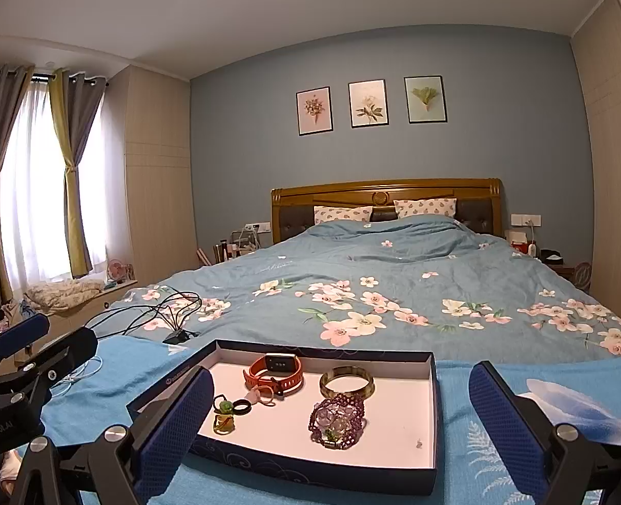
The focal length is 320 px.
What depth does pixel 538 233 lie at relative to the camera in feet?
6.420

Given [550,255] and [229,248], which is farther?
[229,248]

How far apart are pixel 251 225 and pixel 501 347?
8.223 ft

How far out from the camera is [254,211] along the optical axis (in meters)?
2.806

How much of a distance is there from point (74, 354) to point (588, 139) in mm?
2930

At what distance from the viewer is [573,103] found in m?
1.640

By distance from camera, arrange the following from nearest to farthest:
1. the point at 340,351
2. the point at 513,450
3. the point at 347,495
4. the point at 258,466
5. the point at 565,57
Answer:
the point at 513,450, the point at 347,495, the point at 258,466, the point at 340,351, the point at 565,57

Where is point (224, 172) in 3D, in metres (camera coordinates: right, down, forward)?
(-0.828, -0.772, 2.865)

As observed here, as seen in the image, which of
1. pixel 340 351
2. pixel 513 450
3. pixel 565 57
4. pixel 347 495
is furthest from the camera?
pixel 565 57

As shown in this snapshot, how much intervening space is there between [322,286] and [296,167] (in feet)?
6.152

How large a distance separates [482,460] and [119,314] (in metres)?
1.109

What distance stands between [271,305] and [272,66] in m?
2.559

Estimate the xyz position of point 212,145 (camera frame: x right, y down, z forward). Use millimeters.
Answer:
(-969, -1054, 2877)

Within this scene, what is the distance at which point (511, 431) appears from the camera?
0.062m

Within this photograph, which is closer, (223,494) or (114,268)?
(223,494)

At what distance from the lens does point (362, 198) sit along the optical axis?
2335 millimetres

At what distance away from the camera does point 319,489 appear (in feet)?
0.626

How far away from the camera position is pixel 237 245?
278.5cm

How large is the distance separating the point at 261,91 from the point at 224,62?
1.888 feet

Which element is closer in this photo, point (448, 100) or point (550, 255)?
point (550, 255)

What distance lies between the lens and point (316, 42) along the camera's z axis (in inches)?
92.47

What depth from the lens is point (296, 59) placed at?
2436mm

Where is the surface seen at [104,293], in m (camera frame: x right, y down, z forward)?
(-1.608, 0.274, 2.046)
